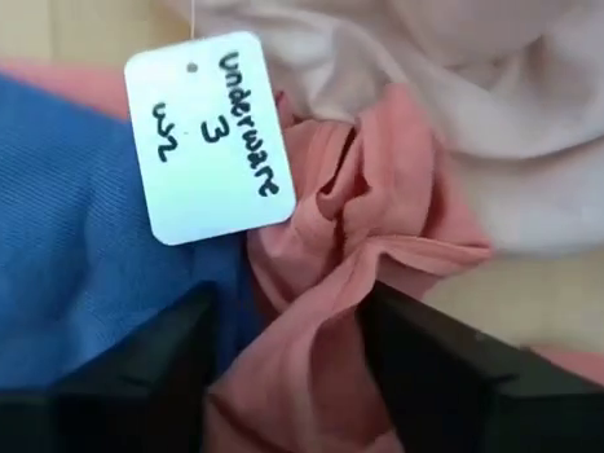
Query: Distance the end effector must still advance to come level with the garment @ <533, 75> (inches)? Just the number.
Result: 1.1
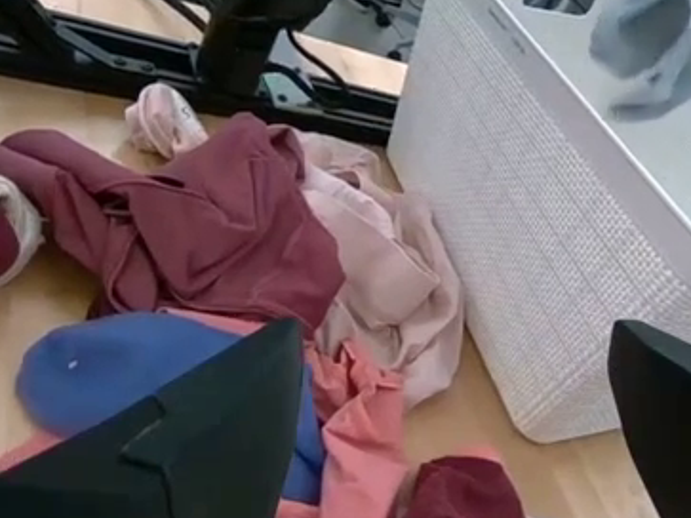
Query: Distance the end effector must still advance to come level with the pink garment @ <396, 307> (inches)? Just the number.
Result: 11.3
